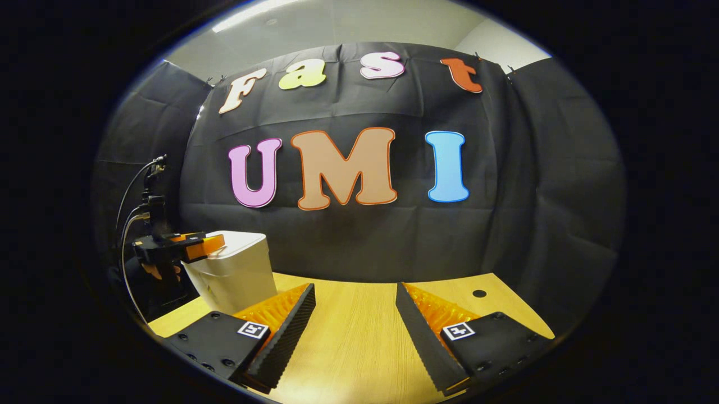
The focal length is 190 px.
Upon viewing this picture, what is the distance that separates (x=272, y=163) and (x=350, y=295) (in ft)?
2.047

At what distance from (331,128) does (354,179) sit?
23.4 cm

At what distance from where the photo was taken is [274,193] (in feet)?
2.154

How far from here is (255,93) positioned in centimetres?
61.2

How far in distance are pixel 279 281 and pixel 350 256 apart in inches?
12.38

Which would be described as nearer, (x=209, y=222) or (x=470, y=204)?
(x=470, y=204)

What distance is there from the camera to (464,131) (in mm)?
535

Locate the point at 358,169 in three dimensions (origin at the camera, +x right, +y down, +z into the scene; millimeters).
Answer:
(11, -191, 596)

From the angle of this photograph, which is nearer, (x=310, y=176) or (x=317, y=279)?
(x=310, y=176)

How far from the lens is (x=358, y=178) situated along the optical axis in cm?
60.7

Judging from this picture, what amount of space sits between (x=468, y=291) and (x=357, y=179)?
1.964 ft

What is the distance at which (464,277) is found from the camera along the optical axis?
63.0cm

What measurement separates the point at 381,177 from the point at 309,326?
1.845 ft

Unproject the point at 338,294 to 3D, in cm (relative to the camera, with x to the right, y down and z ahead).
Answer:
(-5.5, 29.1, 58.8)

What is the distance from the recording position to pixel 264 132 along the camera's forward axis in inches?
24.62

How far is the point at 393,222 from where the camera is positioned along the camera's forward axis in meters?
0.631

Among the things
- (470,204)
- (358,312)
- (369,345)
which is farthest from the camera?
(470,204)

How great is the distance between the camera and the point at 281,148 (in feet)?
2.059

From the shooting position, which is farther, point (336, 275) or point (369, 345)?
point (336, 275)

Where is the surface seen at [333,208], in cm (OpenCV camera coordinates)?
(-7.3, -4.5, 64.3)

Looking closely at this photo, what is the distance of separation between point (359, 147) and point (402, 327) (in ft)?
2.089

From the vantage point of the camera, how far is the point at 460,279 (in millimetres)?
617

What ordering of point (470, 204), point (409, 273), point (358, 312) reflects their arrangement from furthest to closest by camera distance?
point (409, 273) → point (470, 204) → point (358, 312)
